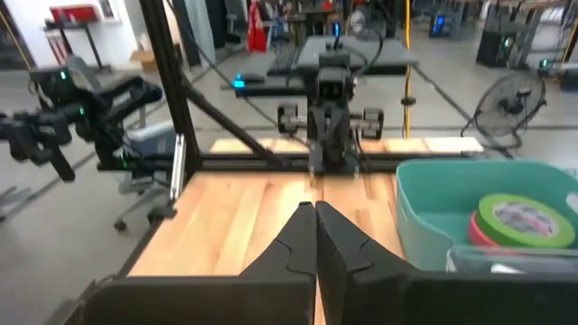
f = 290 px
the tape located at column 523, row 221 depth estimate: 0.45 m
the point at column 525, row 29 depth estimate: 3.88 m
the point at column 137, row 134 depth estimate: 0.85 m
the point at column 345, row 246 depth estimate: 0.07 m
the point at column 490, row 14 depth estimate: 4.33 m
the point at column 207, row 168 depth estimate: 0.77 m
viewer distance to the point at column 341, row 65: 0.53 m
